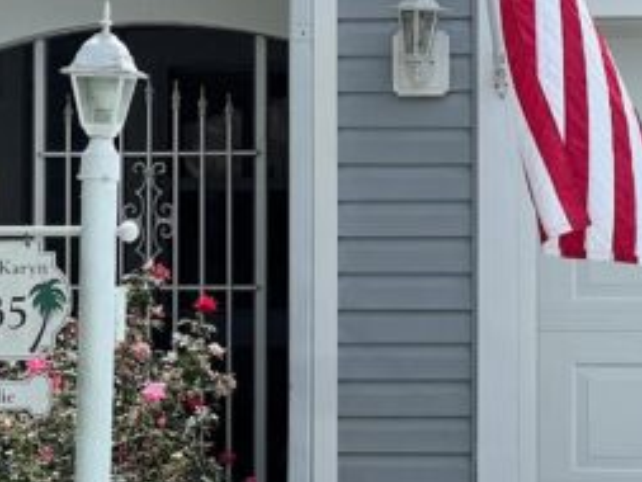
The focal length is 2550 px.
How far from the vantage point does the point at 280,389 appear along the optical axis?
1068 centimetres

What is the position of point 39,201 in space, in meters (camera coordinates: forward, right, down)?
(10.76, -1.19, -0.17)

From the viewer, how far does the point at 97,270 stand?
611 cm

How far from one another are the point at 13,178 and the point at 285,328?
138 centimetres

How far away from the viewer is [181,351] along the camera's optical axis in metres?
9.48

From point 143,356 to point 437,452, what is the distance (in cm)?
109

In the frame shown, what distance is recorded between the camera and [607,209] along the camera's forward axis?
727cm

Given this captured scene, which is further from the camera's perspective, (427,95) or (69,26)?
(69,26)

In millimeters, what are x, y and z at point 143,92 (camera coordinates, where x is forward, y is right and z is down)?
(10681, -744, -623)

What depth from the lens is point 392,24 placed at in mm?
9053

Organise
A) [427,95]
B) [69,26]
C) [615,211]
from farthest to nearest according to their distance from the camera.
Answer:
1. [69,26]
2. [427,95]
3. [615,211]

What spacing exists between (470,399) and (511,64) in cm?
185

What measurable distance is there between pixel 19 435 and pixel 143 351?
0.53 meters

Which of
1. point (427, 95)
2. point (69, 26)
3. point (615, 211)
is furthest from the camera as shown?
point (69, 26)

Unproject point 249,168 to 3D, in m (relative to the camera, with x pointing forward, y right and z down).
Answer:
(10.66, -0.30, -0.30)

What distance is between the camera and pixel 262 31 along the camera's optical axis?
415 inches

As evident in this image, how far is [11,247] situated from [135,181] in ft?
12.8

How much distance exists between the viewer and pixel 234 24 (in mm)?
10545

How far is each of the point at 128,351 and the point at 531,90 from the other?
2251 millimetres

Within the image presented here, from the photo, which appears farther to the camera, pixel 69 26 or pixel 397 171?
pixel 69 26

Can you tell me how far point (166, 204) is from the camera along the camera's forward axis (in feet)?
34.9

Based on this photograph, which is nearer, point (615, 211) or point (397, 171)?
point (615, 211)

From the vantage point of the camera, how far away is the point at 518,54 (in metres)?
7.45
